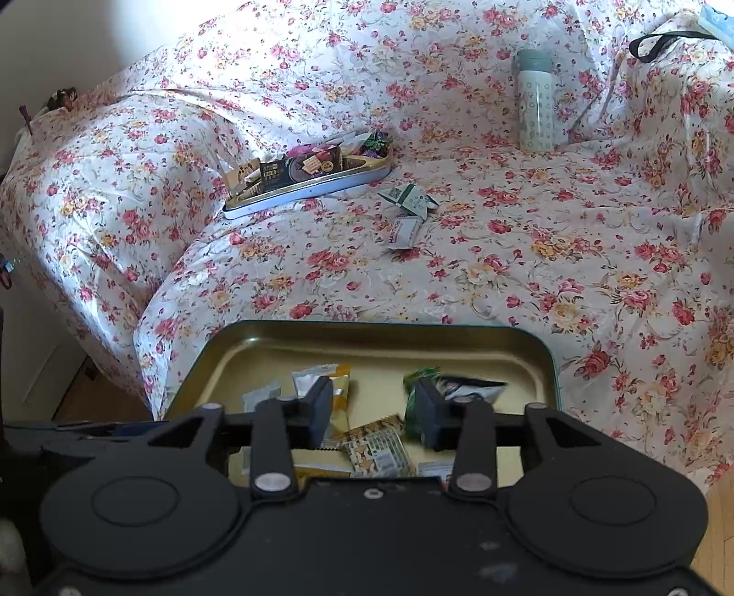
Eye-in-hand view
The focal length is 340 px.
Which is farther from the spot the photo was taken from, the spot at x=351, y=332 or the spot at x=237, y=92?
The spot at x=237, y=92 is deeper.

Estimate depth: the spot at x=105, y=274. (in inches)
15.4 inches, roughly.

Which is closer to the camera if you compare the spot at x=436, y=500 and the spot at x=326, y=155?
Should be the spot at x=436, y=500.

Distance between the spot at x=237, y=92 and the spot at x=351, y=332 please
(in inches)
Roughly 22.5 inches.

